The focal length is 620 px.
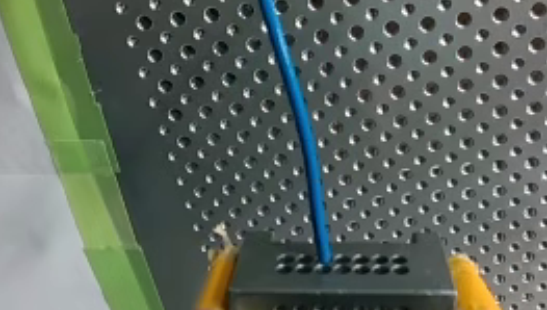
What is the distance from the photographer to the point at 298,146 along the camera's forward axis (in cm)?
40.3

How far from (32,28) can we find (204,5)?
0.10 m

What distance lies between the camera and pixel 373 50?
363 mm

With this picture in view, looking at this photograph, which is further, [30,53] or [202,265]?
[202,265]

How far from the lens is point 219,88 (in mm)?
388

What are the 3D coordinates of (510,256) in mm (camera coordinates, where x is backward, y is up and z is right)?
(-428, -72, 167)

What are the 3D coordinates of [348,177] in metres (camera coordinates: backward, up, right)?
(-0.415, -0.015, 0.050)

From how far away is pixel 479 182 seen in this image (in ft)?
1.31

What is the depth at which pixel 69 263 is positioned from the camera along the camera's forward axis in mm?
489

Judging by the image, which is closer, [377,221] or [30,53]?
[30,53]

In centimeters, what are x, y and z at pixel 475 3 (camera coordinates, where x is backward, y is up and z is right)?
(-33.8, 8.3, 11.0)

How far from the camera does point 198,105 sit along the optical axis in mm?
396

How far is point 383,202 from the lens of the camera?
41.8 centimetres

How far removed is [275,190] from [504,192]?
153mm

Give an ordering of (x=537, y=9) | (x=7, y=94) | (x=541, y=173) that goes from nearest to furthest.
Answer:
(x=537, y=9), (x=541, y=173), (x=7, y=94)

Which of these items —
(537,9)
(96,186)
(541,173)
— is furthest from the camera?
(96,186)

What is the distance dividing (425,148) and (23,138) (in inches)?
10.31

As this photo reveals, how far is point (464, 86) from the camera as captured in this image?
368mm

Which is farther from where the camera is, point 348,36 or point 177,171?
point 177,171

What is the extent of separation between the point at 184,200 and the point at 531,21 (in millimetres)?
251

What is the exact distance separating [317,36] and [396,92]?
0.06 meters

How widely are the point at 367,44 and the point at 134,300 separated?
11.01 inches

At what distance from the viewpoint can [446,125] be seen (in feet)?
1.25
